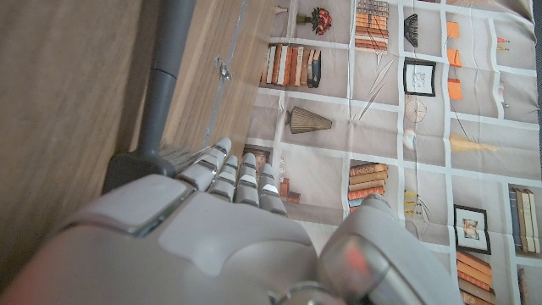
Query: the spot at 228,123 or the spot at 456,16 nearer to camera
Reply in plain English.
Result: The spot at 228,123 is nearer the lens.
Query: How far is the spot at 256,36 from where the picture was taken? Reply in plain English.
Result: It's about 41.2 cm away.
Query: How far is the spot at 456,16 away from the spot at 77,98? Reply in plain English.
Result: Just about 95.7 cm.
Query: How far does the camera sit from the spot at 461,172? Reply in plain English.
Result: 53.9 cm, roughly.
Query: quick check: the spot at 301,45 or the spot at 77,98 closer to cam? Reply in plain English.
Result: That's the spot at 77,98.
